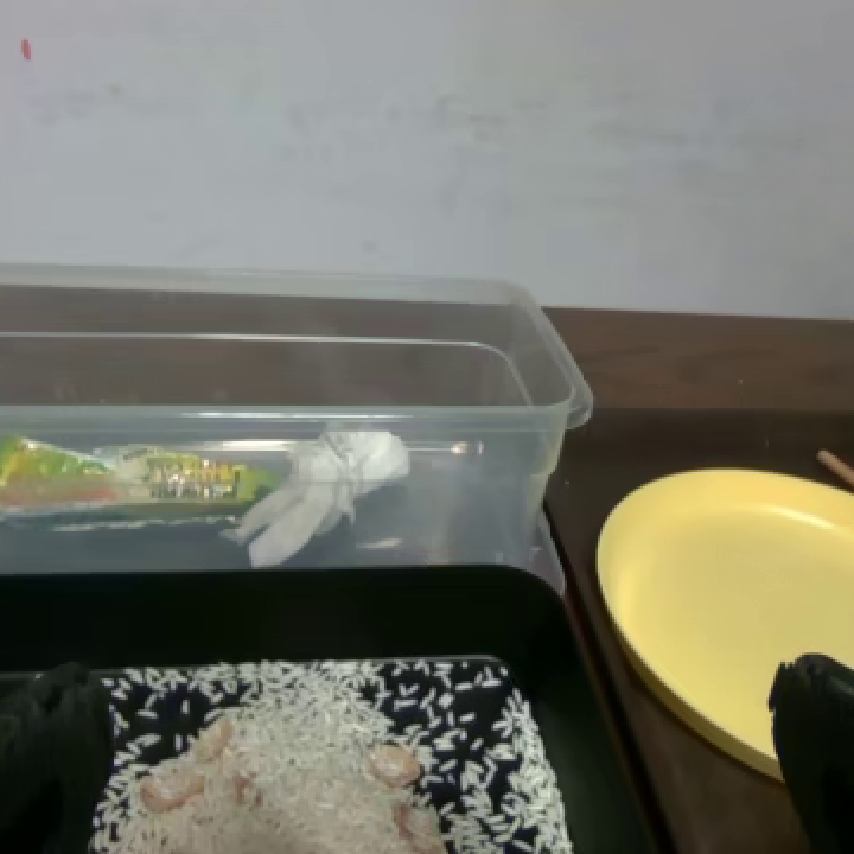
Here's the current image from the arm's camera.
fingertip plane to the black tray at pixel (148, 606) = 14.8 cm
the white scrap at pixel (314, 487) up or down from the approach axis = down
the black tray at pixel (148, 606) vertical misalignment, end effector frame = 10.6 cm down
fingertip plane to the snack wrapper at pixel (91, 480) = 16.1 cm
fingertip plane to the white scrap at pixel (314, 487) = 17.4 cm
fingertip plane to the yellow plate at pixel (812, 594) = 21.0 cm
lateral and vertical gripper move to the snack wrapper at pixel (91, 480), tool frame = 12.0 cm to the left, then 6.2 cm down
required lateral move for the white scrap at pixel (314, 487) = left
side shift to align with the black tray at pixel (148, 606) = 10.4 cm to the left
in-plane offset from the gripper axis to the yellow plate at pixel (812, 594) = 17.0 cm to the right, then 14.9 cm down
